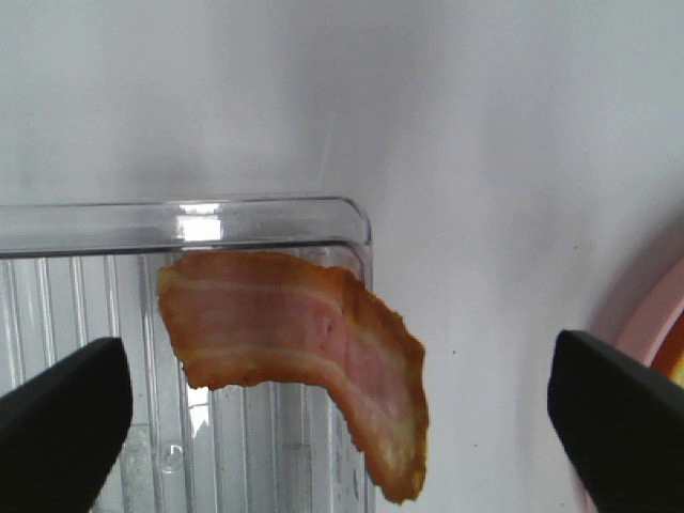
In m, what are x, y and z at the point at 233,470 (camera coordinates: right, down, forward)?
(-0.040, 0.089, 0.198)

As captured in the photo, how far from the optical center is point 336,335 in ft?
0.557

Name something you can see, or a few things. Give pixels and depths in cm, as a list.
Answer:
- bacon [299,342]: 18.6 cm

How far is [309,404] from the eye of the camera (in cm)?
19.9

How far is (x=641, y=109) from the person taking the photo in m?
0.202

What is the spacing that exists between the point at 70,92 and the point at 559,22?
17.3cm

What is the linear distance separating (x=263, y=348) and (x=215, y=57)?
0.336 ft

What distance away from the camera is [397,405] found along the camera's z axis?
116 millimetres

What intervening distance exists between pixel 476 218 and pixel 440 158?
1.04 inches

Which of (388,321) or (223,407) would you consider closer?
(388,321)

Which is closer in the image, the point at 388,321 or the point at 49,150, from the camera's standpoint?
the point at 388,321

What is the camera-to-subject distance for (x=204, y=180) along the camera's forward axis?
7.29 inches

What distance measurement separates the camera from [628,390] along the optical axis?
9.3 cm

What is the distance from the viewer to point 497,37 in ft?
0.631

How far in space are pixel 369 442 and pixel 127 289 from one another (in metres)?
0.103

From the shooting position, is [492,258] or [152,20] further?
[492,258]

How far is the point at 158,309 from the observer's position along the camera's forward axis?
18.5 cm

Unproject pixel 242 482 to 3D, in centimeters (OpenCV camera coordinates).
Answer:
(-3.7, 9.4, 19.9)
